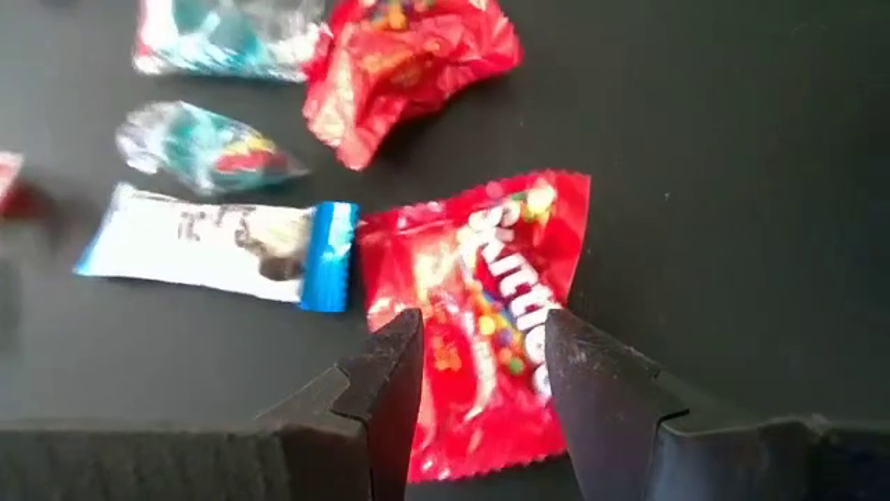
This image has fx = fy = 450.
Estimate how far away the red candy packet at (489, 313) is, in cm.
12.7
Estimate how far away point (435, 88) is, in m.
0.150
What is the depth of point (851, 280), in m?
0.130
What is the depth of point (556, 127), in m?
0.151
